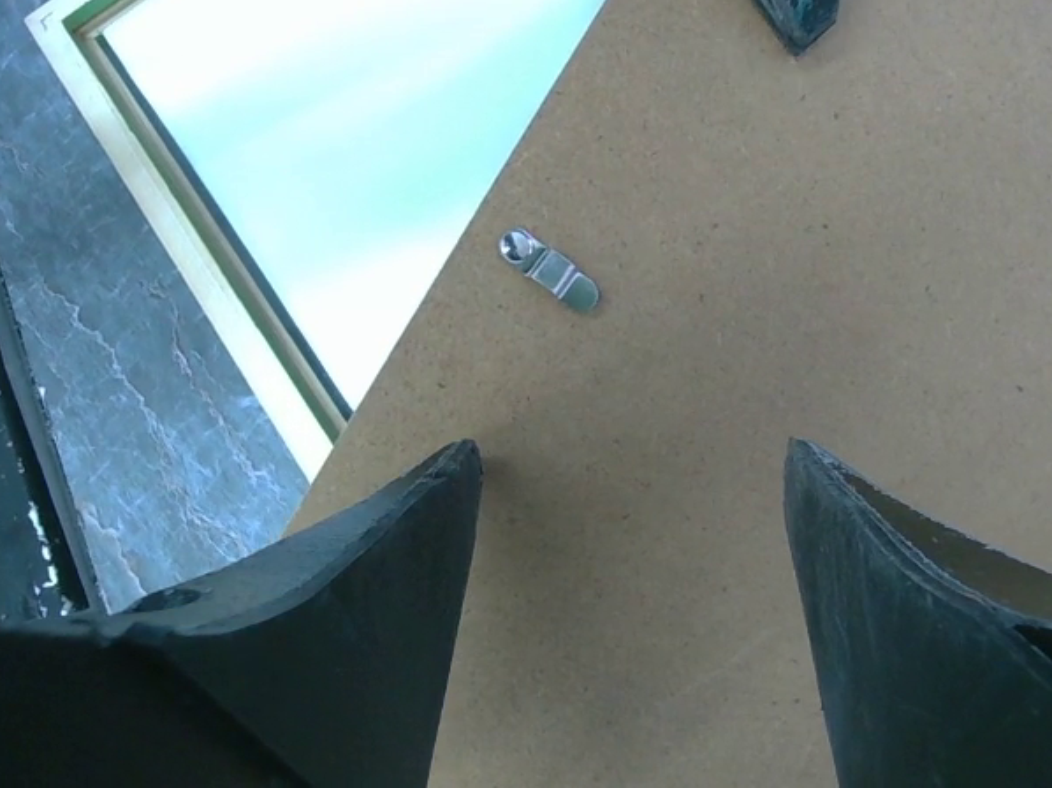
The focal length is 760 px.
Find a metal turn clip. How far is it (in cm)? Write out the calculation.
Position in the image: (549, 273)
Edges: (505, 236), (597, 304)
Size in pixels = √((597 − 505)² + (304 − 236)²) = 114 px
True size ≈ 2.4 cm
Depth = focal length × true size / size in pixels = 760 × 2.4 / 114 = 16.0 cm
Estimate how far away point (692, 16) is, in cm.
17.3
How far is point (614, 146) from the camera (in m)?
0.167
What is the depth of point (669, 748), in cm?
16.4
